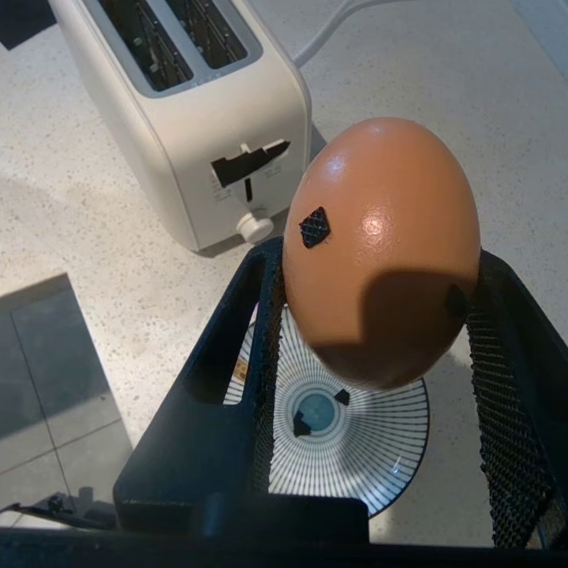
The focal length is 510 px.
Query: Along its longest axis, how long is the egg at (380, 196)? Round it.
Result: 2 in
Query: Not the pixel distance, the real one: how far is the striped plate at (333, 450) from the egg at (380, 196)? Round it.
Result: 14 in
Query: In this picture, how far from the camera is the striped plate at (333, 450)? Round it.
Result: 17 in
